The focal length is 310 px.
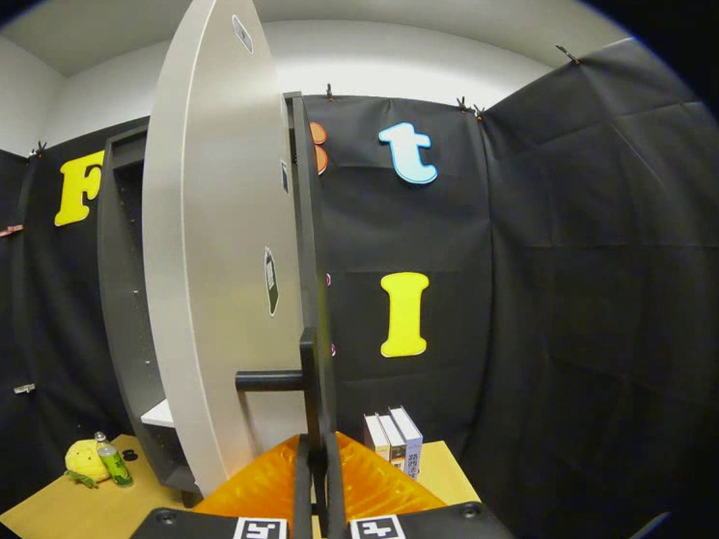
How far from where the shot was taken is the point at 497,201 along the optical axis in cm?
92.6

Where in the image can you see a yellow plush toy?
(85, 460)

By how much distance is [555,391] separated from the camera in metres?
0.69

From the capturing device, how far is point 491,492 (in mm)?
764

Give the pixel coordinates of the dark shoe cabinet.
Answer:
(123, 309)

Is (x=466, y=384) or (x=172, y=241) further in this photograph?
(x=466, y=384)

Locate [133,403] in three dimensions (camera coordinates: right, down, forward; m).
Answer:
(-0.420, 0.287, 0.417)

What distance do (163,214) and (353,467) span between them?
133mm

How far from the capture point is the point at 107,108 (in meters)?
0.79

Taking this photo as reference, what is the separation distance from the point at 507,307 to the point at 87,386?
4.739 feet

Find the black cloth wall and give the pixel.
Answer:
(608,309)

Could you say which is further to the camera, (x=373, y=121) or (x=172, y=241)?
(x=373, y=121)

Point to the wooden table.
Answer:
(77, 522)

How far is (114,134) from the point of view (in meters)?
0.76

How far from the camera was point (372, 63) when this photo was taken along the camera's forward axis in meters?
0.96

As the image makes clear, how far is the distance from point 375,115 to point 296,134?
677 millimetres

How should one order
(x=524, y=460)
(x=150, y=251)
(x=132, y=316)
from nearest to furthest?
(x=150, y=251) < (x=132, y=316) < (x=524, y=460)

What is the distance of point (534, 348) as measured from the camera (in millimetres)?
793

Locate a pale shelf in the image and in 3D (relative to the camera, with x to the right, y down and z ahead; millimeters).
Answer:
(159, 414), at (-390, 328, 457)

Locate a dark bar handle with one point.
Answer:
[269, 380]

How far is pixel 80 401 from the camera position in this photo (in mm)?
664

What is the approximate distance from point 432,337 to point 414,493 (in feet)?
2.82

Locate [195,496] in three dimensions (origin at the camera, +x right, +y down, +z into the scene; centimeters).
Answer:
(-34.9, 58.5, 43.6)
